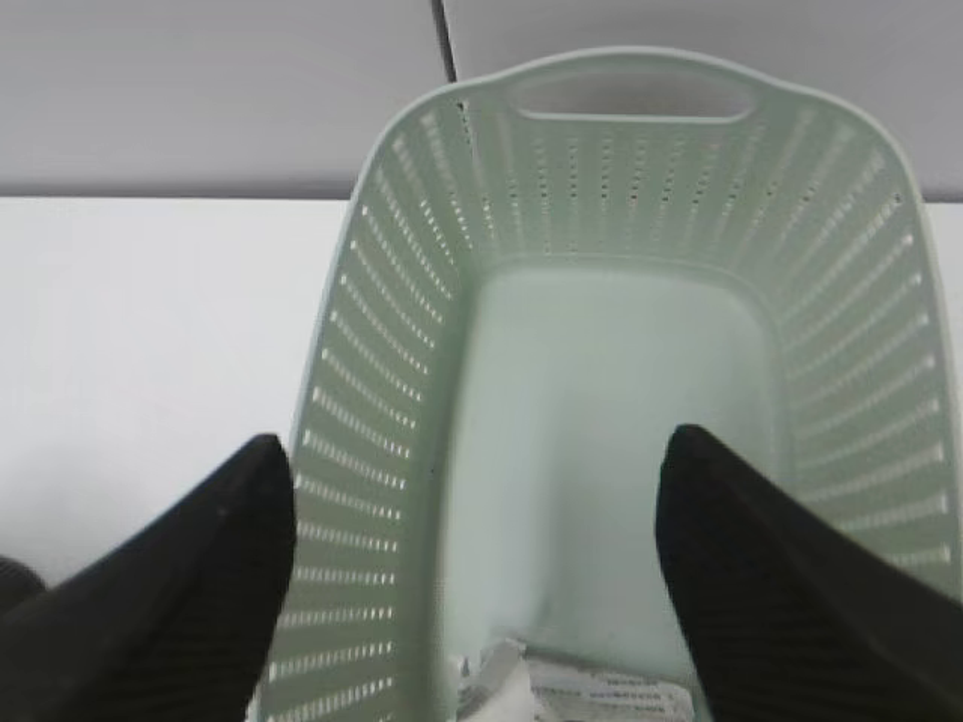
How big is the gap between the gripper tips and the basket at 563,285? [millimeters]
165

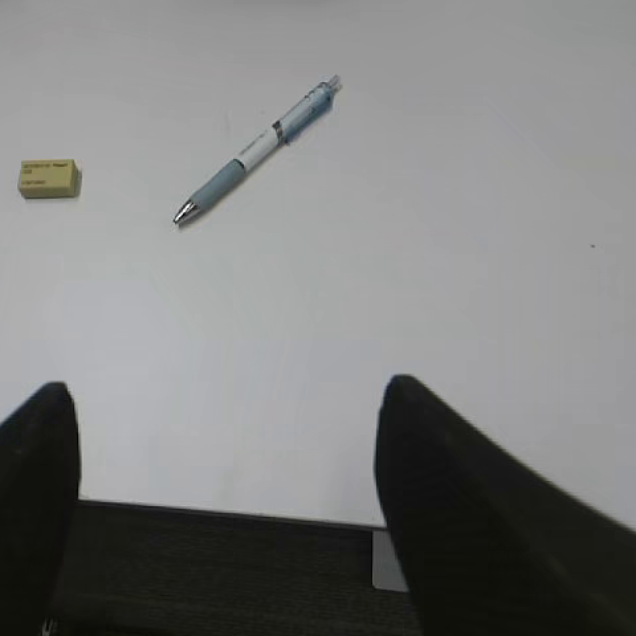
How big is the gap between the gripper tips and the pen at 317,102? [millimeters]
322

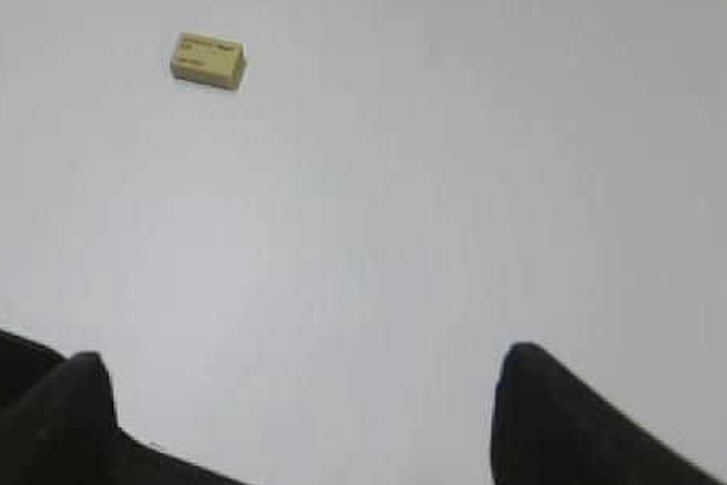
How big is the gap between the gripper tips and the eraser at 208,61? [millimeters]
291

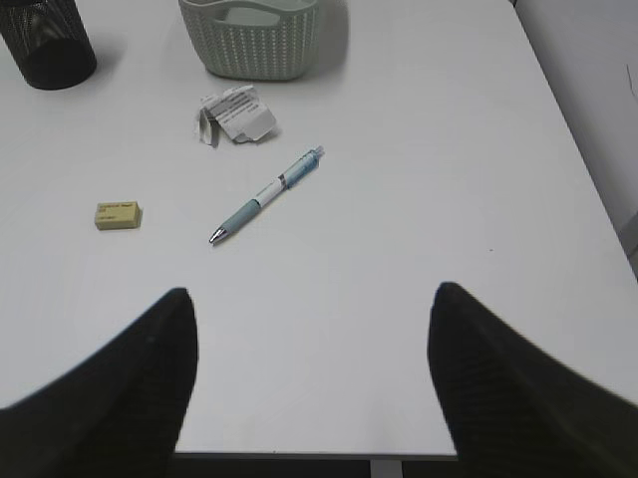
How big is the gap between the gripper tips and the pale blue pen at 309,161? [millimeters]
342

